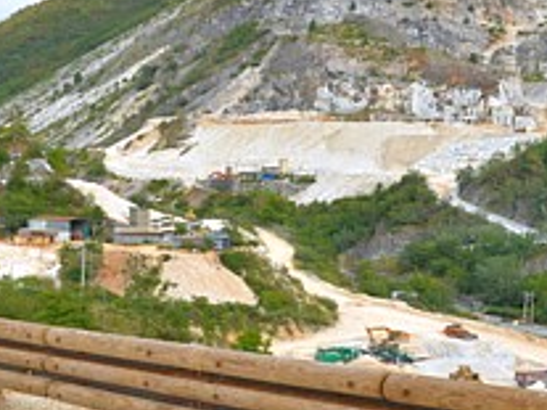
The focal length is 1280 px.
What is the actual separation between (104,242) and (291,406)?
2146 inches

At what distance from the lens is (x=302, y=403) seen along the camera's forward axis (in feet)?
23.6

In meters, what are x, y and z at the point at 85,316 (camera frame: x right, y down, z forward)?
(-5.38, 3.20, 36.59)

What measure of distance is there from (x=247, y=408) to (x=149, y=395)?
966 mm

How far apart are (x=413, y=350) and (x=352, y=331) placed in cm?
599

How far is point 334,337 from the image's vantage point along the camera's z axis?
60.4 meters

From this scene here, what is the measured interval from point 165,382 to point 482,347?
5283 cm

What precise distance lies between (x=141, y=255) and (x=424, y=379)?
50.7 m

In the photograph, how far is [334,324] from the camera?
63181 mm

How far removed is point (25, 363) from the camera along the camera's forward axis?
9.28m

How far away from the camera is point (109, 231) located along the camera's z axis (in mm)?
65528

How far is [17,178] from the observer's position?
66704 mm

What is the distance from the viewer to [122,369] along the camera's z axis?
8.41m

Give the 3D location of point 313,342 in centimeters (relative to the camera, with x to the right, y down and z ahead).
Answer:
(173, 620, 5859)

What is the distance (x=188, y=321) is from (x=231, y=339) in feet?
8.22

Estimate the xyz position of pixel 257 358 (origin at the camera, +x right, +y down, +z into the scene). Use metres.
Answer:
(-0.10, 0.89, 7.53)

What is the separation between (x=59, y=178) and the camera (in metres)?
70.1

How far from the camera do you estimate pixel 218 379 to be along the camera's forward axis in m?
7.74
